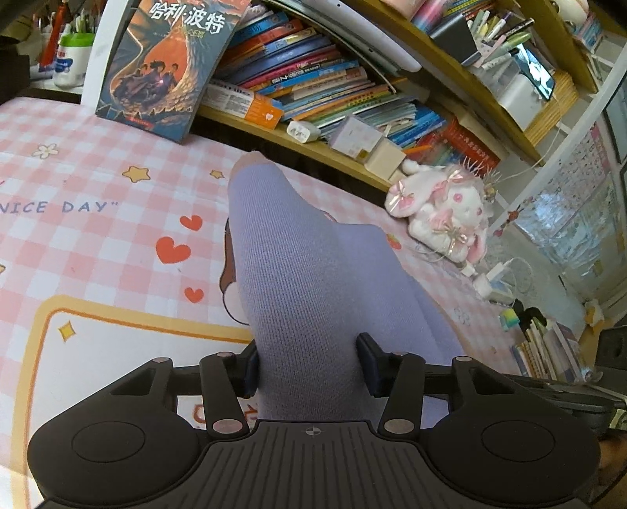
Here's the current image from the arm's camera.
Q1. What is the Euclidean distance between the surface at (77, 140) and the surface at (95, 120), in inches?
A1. 2.8 in

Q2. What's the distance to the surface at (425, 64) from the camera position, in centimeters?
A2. 45.3 cm

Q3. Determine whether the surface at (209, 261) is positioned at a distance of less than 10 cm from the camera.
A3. no

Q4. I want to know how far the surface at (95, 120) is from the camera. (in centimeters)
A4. 30.0 cm

